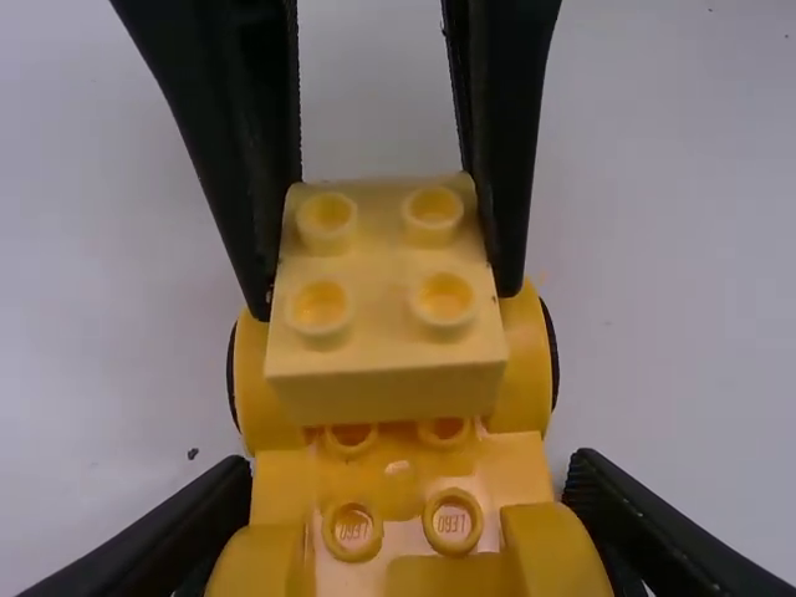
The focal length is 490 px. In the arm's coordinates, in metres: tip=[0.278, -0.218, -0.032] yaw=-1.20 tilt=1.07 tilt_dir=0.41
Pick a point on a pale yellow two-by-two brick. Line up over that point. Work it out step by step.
Pale yellow two-by-two brick: at (386, 269)
Spot straight below the gripper: (411, 479)
Offset right in the picture ≈ 0.000 m
Offset up in the picture ≈ 0.019 m
Picture right, in the arm's axes = (cos(yaw), sin(yaw)) = (cos(-1.20), sin(-1.20)) = (0.362, -0.932)
Picture up, in the arm's axes = (-sin(yaw), cos(yaw)) = (0.932, 0.362)
Move = offset right × picture right + offset up × picture up = 0.000 × (0.362, -0.932) + 0.019 × (0.932, 0.362) = (0.018, 0.007) m
Goal = tip + move = (0.278, -0.218) + (0.018, 0.007) = (0.296, -0.211) m
Length of the move = √(0.018² + 0.007²) = 0.019 m
Lined up before moving (within 0.02 m)? 0.019 < 0.02, so yes
